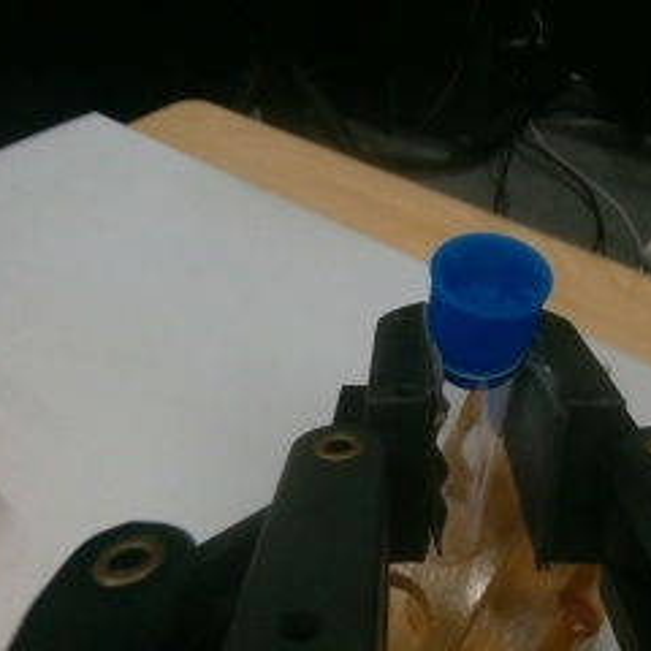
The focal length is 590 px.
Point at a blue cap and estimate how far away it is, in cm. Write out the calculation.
Pixel: (489, 269)
Opposite edges: (481, 385), (496, 233)
Apparent size = sqrt((496 - 481)**2 + (385 - 233)**2) = 153 px
Real size ~ 2.2 cm
Distance from the camera = focal length * real size / apparent size = 590 * 2.2 / 153 = 8.5 cm
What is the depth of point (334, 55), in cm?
143.4
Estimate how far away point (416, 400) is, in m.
0.075
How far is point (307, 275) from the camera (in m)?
0.353
